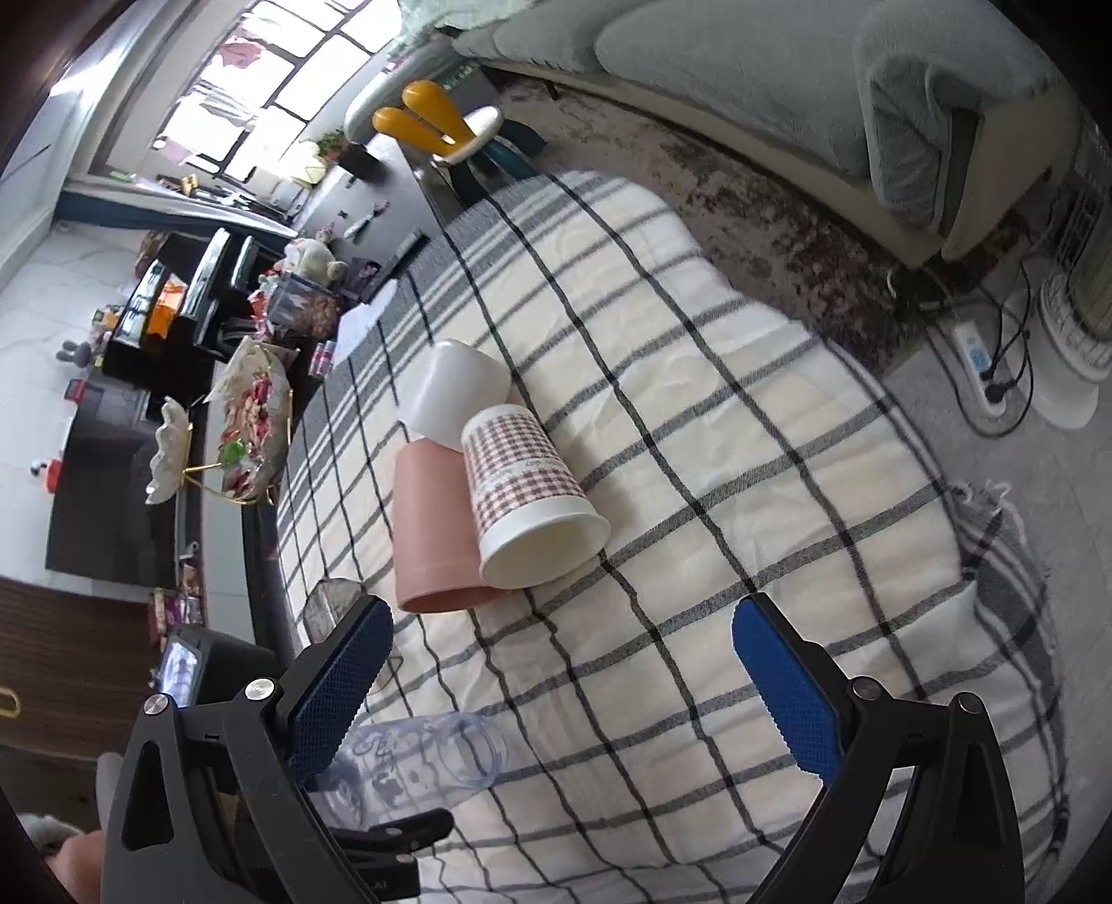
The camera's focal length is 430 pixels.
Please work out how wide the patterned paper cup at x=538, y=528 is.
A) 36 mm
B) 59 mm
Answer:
B
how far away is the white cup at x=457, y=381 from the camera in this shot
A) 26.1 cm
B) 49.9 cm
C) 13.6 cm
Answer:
A
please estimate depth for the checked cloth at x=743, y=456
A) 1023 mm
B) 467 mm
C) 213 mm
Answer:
C
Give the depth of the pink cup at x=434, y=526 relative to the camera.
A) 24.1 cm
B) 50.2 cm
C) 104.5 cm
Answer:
A
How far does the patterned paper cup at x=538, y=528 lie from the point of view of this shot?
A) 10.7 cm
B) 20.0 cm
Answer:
B
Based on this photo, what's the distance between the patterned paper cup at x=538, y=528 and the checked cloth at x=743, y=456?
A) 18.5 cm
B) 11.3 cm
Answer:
B
